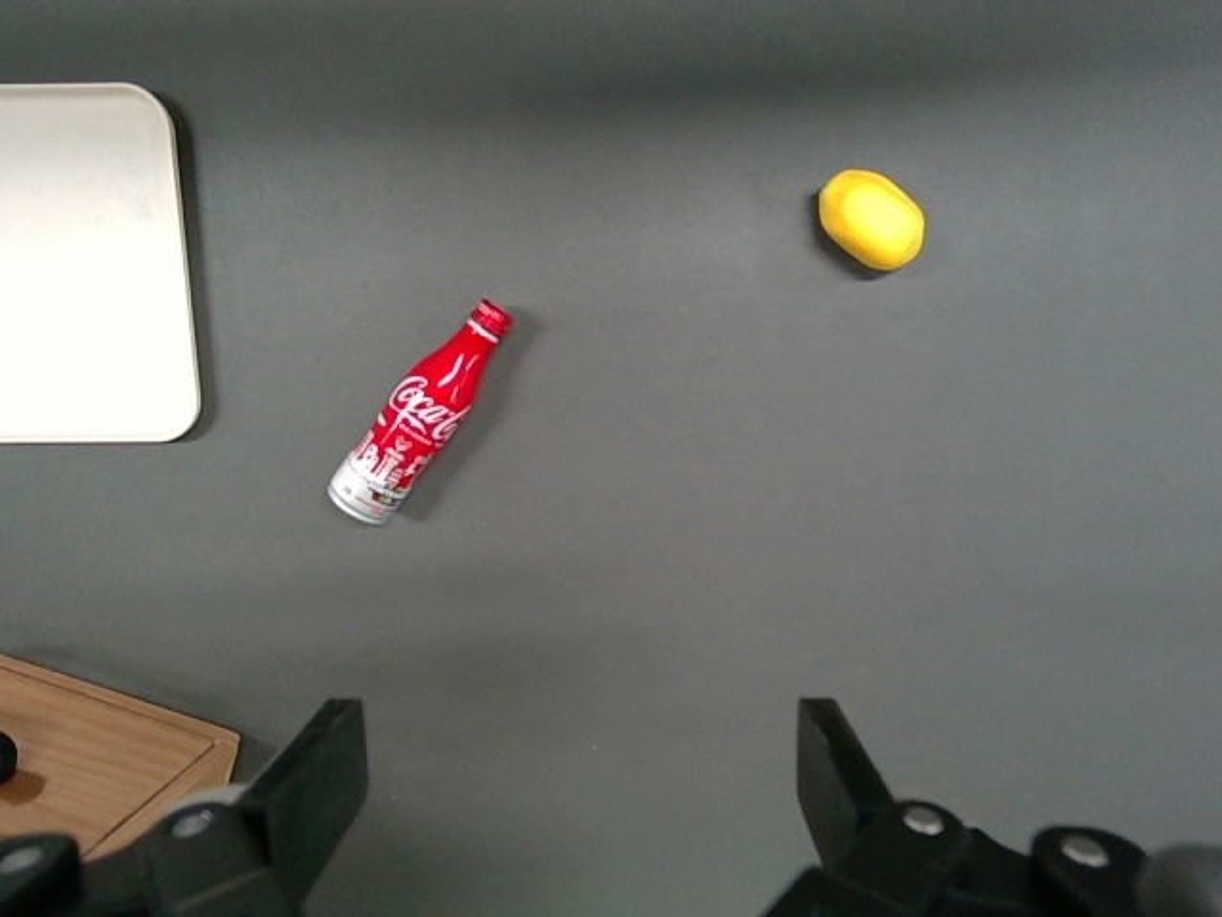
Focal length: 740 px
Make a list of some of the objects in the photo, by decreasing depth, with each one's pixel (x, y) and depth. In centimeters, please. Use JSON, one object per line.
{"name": "white tray", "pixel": [98, 337], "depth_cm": 58.5}
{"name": "wooden box", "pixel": [100, 767], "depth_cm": 54.9}
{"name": "red Coca-Cola bottle", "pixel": [430, 404], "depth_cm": 54.5}
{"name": "yellow lemon", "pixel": [863, 213], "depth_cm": 51.7}

